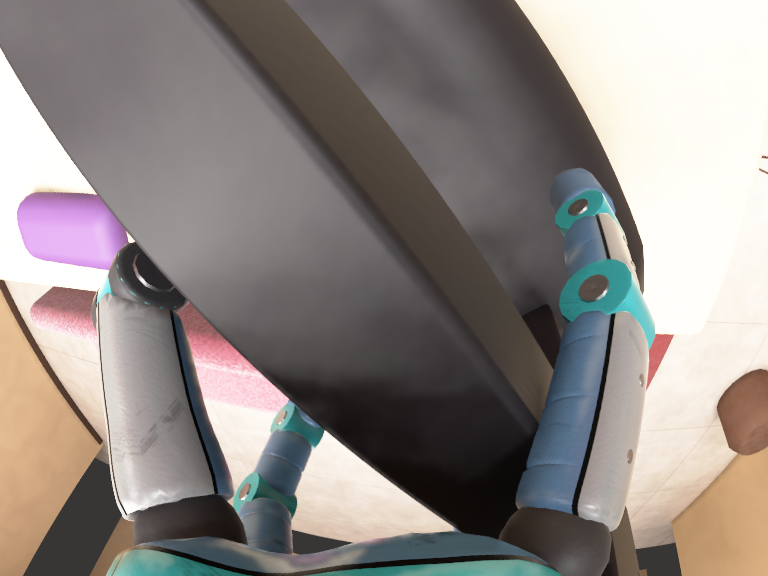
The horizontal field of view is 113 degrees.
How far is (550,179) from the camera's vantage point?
137 millimetres

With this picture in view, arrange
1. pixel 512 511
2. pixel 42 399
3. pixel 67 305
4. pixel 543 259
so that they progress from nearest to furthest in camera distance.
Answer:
pixel 512 511
pixel 543 259
pixel 67 305
pixel 42 399

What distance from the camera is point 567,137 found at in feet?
0.442

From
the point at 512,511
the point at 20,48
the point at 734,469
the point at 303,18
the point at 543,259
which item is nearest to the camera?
the point at 20,48

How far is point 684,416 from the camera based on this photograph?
1.469 m

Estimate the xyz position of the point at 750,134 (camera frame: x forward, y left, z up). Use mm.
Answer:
(219, -331, 139)

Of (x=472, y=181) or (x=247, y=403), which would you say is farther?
(x=247, y=403)

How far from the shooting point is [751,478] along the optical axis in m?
1.381

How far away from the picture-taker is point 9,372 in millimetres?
1965

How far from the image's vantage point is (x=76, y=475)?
2.533 meters

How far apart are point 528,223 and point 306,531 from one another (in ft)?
11.799

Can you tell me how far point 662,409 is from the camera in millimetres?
1464

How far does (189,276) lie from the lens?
46 mm

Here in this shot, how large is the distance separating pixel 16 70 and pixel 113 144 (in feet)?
0.084

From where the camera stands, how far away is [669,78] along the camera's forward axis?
22.0 cm

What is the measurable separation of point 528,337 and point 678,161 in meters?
0.309

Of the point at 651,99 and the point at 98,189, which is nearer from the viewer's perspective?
the point at 98,189

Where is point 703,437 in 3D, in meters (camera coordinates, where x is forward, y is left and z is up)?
(1.535, -1.783, -0.834)

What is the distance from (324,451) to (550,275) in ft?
7.010

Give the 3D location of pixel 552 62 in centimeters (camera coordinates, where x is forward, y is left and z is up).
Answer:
(13.1, -6.9, 9.3)

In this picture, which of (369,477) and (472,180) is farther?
(369,477)

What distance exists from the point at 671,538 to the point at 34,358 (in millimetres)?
5718
